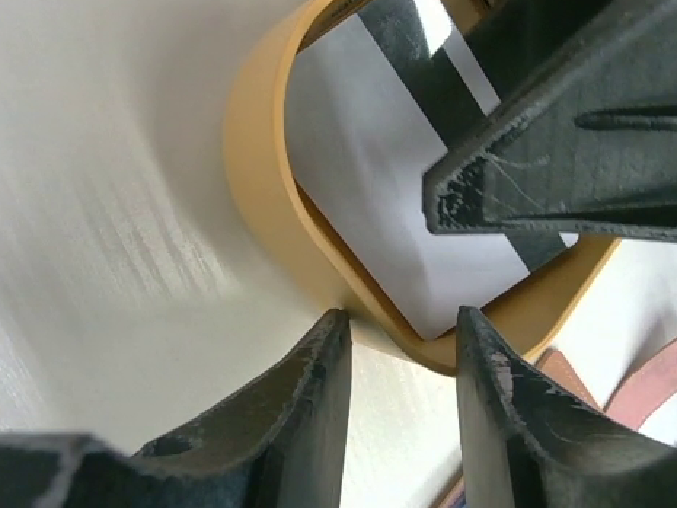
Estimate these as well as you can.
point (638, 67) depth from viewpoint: 108 millimeters
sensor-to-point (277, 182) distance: 129 millimeters
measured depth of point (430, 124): 159 millimeters
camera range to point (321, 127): 154 millimeters
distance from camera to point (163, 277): 157 millimeters
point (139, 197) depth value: 154 millimeters
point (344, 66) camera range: 149 millimeters
